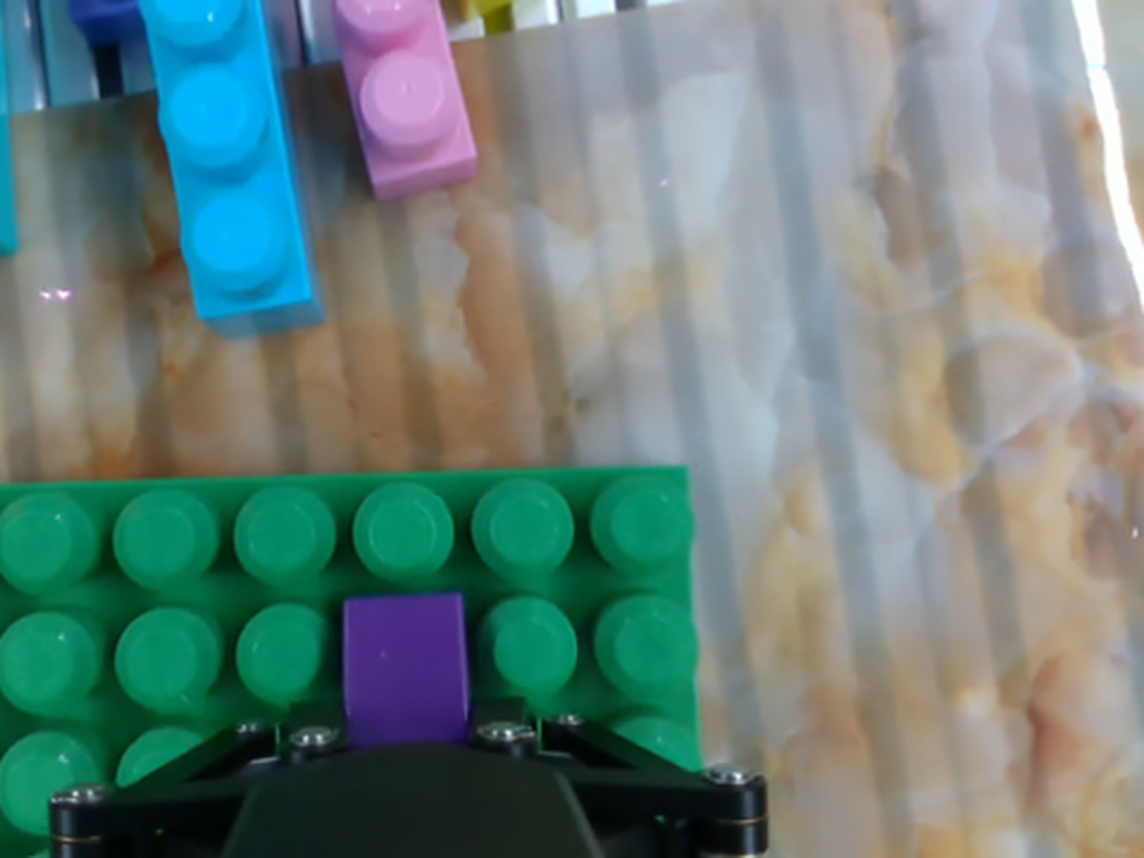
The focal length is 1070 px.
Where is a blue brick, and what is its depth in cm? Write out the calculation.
Position in the image: (210, 48)
Endpoints: (173, 172), (288, 151)
Size in pixels = √((288 - 173)² + (172 - 151)²) = 117 px
Real size ≈ 3.0 cm
Depth = focal length · real size / size in pixels = 1070 · 3.0 / 117 = 27.4 cm
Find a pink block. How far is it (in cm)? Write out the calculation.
Position in the image: (392, 79)
Endpoints: (354, 101), (456, 76)
Size in pixels = √((456 - 354)² + (101 - 76)²) = 105 px
Real size ≈ 2.8 cm
Depth = focal length · real size / size in pixels = 1070 · 2.8 / 105 = 28.5 cm
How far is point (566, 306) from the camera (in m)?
0.324
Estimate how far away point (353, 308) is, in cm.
32.6
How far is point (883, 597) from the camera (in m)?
0.319
